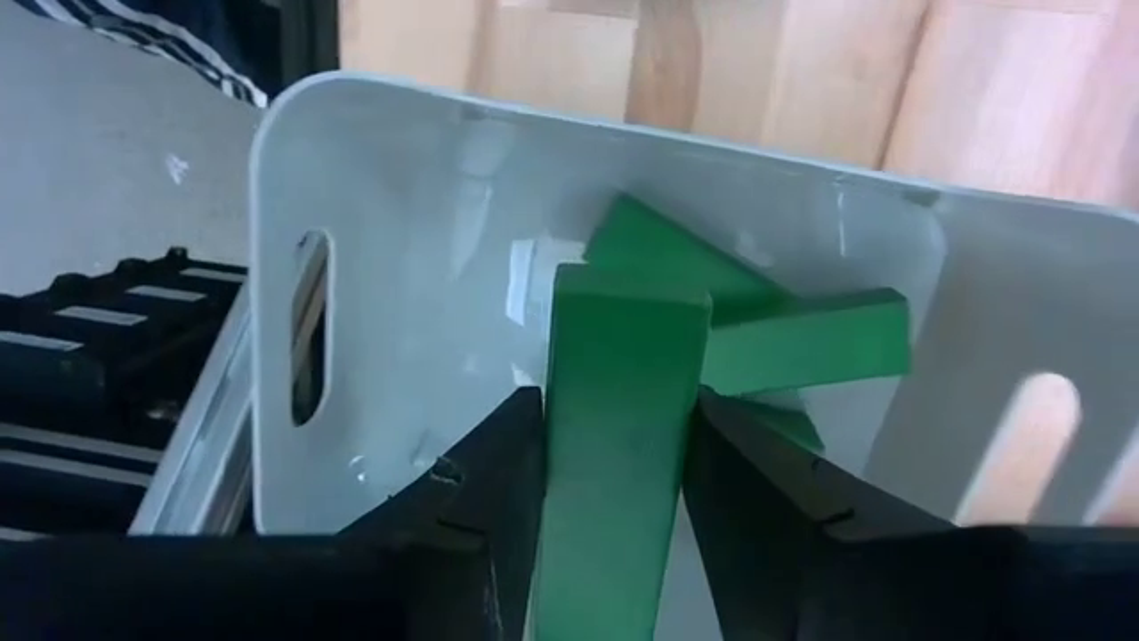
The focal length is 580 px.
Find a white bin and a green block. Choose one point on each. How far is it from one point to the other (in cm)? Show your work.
White bin: pixel (452, 187), depth: about 19.7 cm
Green block: pixel (821, 340), depth: about 17.0 cm
Difference in the image plane: about 12.5 cm
Depth difference = 19.7 - 17.0 = 2.7 cm
Distance = sqrt(difference in the image plane^2 + depth difference^2) = sqrt(12.5^2 + 2.7^2) = 12.8 cm
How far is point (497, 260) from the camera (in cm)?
20.3
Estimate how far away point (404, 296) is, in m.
0.21
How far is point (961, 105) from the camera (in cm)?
17.3
